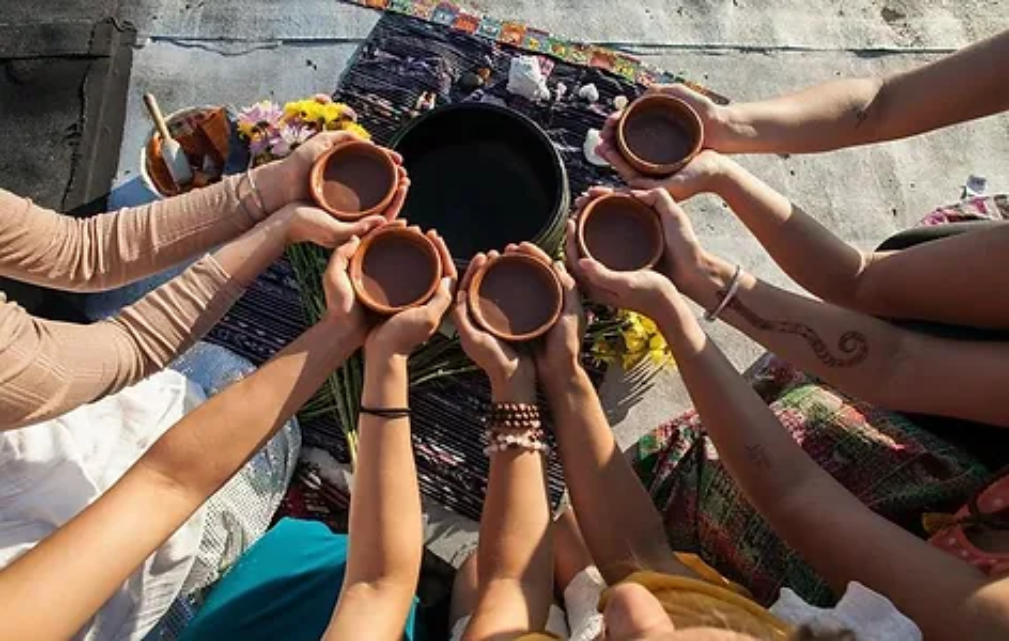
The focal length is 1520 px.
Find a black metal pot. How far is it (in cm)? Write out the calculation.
Location: (484, 180)
Endpoints: (398, 135), (563, 221)
Span in the image = √((563 - 398)² + (221 - 135)²) = 186 px
Actual span ≈ 20.5 cm
Distance = focal length · actual span / span in the image = 1520 · 20.5 / 186 = 167.5 cm
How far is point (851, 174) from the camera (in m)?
2.198
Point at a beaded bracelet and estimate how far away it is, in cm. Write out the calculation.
Location: (516, 428)
Endpoints: (488, 426), (544, 432)
Span in the image = √((544 - 488)² + (432 - 426)²) = 56 px
Actual span ≈ 5.6 cm
Distance = focal length · actual span / span in the image = 1520 · 5.6 / 56 = 152.0 cm
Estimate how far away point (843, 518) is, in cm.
140.9
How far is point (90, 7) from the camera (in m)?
2.267
